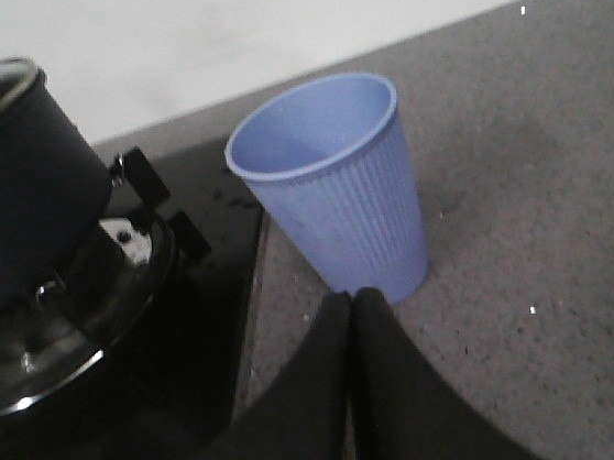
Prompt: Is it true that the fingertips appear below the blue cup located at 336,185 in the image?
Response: Yes

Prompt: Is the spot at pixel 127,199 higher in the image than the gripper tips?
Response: Yes

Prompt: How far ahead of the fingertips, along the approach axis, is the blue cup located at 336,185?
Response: About 0.109 m

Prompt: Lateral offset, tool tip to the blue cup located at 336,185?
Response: 0.007 m to the left

